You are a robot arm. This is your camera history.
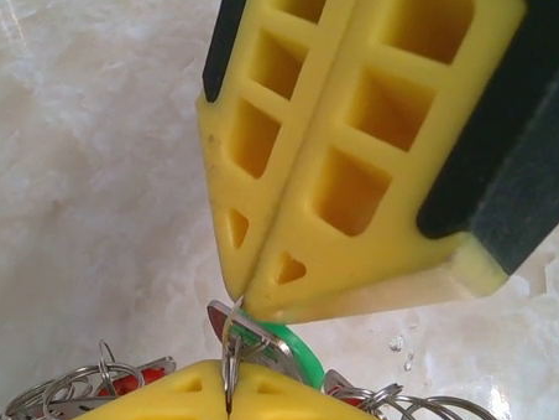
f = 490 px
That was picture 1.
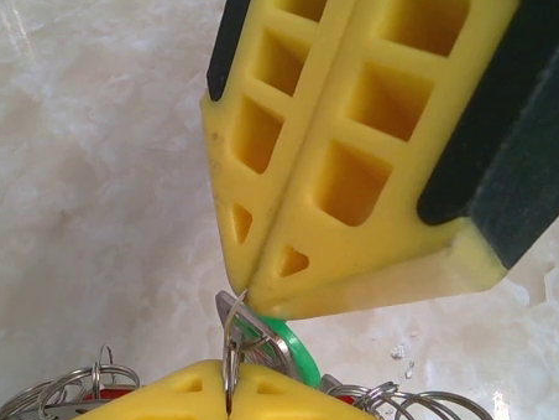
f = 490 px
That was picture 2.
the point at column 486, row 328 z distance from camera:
10.8 inches
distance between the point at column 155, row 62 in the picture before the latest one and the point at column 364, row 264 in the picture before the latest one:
14.5 inches
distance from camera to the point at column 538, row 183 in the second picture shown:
2.7 inches
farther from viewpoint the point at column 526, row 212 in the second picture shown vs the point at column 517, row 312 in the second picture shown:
The point at column 517, row 312 in the second picture shown
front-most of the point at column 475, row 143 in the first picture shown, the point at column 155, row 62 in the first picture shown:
The point at column 475, row 143 in the first picture shown
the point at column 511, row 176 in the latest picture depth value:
2.4 inches
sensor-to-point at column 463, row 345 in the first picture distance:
10.3 inches
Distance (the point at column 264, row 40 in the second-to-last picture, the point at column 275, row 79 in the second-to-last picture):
0.3 inches
